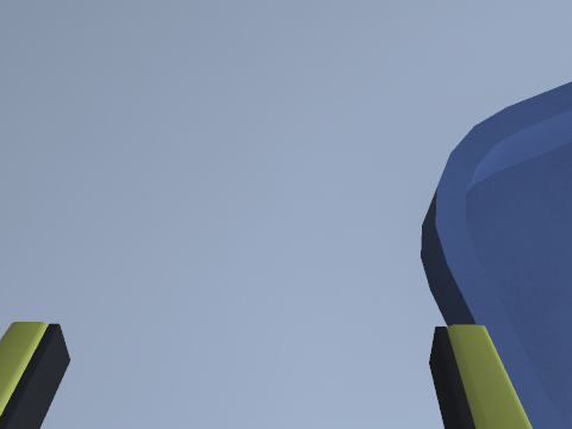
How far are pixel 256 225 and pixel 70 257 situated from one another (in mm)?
54

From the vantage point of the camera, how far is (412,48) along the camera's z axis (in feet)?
0.58

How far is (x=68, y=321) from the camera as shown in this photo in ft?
0.53

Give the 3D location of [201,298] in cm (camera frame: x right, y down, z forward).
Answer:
(-2.3, 2.3, 15.9)

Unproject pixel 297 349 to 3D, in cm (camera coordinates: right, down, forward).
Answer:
(0.3, 3.5, 15.2)

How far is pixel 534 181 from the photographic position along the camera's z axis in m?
0.16

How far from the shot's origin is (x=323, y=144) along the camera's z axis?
17.0 centimetres

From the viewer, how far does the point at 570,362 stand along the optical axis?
0.464 ft

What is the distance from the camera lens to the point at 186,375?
0.15m

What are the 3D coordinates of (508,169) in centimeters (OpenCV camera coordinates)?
(6.0, -1.2, 15.8)

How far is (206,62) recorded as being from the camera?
0.18 metres

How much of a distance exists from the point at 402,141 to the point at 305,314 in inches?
2.22

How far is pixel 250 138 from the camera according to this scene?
0.17 meters

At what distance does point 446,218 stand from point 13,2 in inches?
6.33

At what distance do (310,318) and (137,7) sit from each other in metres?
0.12

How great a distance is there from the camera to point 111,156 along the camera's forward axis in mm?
176
